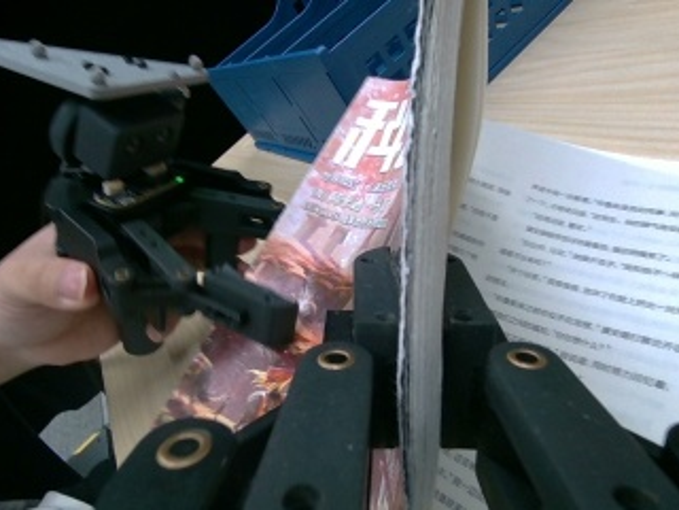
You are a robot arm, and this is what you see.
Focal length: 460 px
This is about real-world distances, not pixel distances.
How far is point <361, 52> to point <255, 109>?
Approx. 16.1 cm
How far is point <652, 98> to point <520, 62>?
Approx. 11.9 cm
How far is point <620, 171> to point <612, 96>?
Approx. 6.5 cm
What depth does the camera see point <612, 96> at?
Approx. 24.3 cm
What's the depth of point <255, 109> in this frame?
Approx. 40.8 cm
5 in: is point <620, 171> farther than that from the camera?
Yes
